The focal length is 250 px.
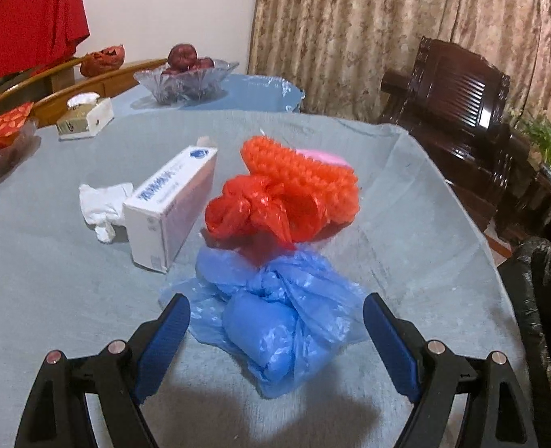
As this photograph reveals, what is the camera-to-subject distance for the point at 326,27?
158.4cm

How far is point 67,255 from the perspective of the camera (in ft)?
0.562

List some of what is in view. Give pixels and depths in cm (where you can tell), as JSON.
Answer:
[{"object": "grey-blue tablecloth", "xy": [52, 291]}, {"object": "crumpled bag", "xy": [275, 315], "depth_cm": 12.1}]

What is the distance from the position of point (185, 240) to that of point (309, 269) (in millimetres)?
110

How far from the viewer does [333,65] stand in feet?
5.815

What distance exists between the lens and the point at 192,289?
157 millimetres

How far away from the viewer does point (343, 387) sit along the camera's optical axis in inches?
4.76

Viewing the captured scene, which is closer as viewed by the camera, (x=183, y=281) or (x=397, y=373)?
(x=397, y=373)

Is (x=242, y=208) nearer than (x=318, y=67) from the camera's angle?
Yes

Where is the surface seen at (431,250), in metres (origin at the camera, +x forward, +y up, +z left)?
(0.209, -0.025, -0.154)

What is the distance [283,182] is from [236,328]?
0.349 feet

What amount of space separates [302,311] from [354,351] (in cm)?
5.5

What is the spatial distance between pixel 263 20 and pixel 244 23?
0.614 ft

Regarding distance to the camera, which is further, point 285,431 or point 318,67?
point 318,67

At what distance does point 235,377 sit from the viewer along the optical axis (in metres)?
0.123

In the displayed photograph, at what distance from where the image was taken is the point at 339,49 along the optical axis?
1.658 metres

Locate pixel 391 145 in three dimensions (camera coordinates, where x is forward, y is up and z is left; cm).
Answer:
(35.0, 12.5, -18.3)

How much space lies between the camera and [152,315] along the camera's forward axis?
0.480ft
